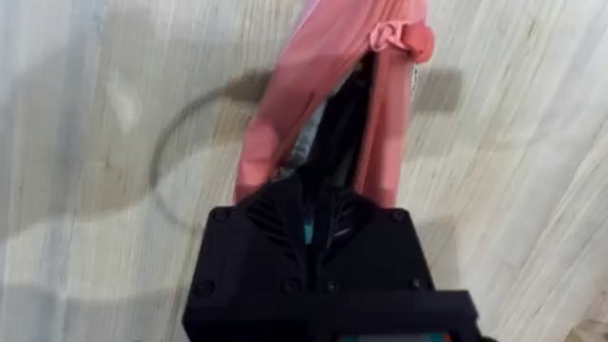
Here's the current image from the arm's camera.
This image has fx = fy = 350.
How far is the spot at (261,172) from where the picture was taken? Roughly is fine. Spell it out. Nineteen centimetres
Measure the straight-line distance from the spot at (261,172) to the spot at (492,152). Roughly is fine. Spell it out. Eighteen centimetres
Nearer to camera: the spot at (343,30), or the spot at (568,115)? The spot at (343,30)
